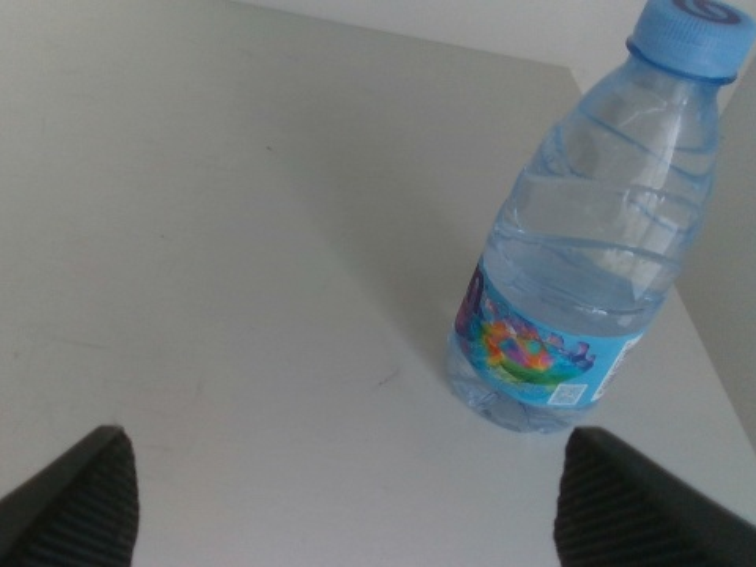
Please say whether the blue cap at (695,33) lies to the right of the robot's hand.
Yes.

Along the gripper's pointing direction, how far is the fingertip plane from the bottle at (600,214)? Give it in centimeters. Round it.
Approx. 12 cm.

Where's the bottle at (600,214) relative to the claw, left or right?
Right.

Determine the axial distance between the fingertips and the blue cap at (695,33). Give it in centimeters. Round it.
Approx. 11 cm.

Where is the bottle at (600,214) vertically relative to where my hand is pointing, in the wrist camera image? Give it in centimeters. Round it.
1 cm up.

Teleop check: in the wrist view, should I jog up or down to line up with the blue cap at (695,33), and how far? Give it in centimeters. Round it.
7 cm up.

